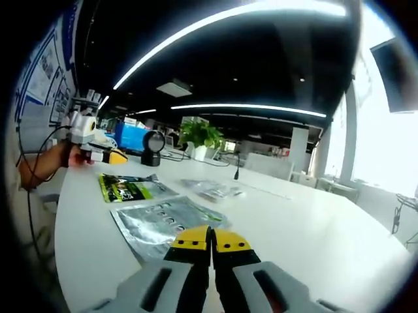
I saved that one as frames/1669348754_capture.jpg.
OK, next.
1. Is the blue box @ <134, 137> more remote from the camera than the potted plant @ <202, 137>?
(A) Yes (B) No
B
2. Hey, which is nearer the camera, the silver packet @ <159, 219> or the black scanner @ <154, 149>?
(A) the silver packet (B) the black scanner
A
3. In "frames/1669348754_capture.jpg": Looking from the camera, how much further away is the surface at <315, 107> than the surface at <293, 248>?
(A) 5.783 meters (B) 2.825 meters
B
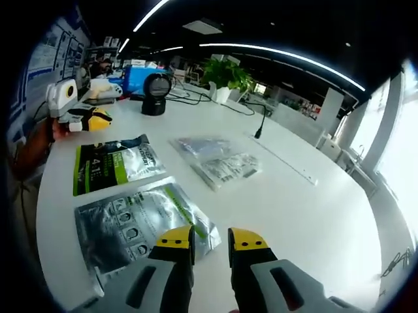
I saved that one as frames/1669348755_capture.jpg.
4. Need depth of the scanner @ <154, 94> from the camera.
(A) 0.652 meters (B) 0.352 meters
B
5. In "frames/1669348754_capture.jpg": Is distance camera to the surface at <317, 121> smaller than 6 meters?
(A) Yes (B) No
A
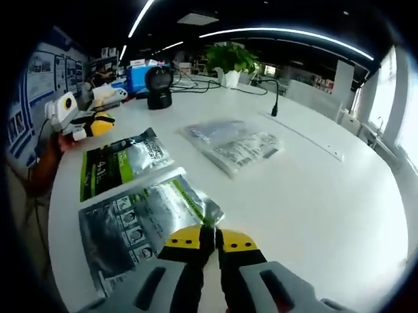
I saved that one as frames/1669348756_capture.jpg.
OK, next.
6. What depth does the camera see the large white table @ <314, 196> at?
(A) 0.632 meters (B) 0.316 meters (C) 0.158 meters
C
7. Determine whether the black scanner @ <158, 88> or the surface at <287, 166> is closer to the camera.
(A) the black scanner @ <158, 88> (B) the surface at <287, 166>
B
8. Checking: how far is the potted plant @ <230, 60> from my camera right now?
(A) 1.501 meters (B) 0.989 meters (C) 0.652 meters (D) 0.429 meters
C
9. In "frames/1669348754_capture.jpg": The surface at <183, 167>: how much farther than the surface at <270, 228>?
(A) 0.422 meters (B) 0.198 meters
A
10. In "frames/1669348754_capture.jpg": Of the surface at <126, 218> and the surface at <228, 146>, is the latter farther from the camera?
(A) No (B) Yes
B
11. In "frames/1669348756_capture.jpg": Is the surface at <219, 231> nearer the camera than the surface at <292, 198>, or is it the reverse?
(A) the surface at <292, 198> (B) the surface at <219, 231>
B
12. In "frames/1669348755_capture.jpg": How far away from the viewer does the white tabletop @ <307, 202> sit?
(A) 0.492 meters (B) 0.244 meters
B
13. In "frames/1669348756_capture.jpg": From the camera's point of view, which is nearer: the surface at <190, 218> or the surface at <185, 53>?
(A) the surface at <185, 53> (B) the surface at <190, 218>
B
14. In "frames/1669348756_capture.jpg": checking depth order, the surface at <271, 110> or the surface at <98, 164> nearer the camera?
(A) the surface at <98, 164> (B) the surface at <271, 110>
A
